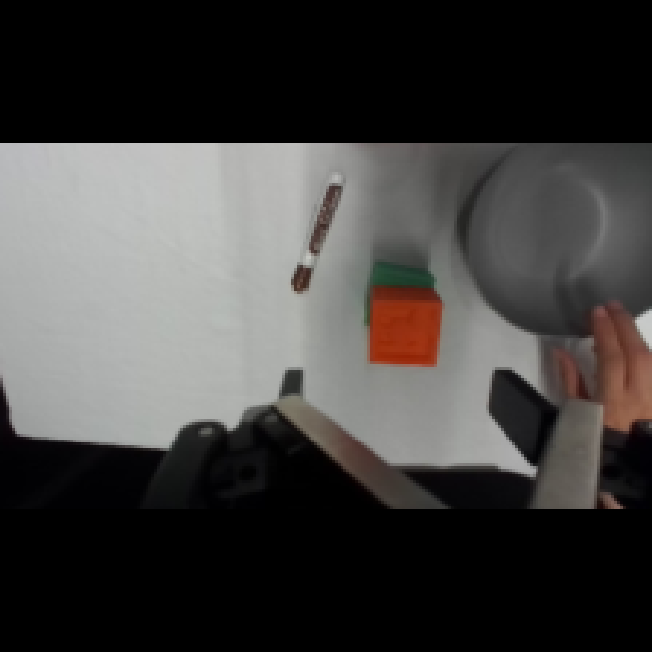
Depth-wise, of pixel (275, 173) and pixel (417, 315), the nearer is pixel (417, 315).
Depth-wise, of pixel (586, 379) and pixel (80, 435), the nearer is pixel (586, 379).
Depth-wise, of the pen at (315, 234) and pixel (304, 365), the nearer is the pen at (315, 234).
